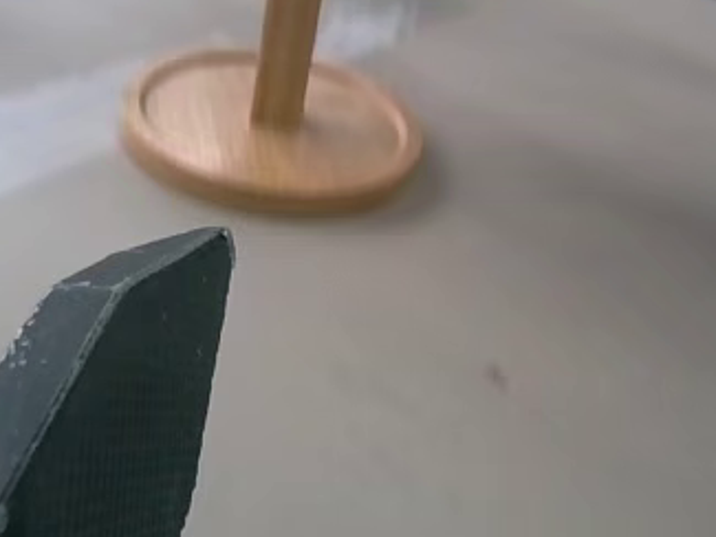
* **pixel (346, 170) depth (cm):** 34
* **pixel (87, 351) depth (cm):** 7
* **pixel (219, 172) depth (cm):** 32
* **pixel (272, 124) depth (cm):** 35
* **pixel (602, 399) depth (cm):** 27
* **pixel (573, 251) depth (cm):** 34
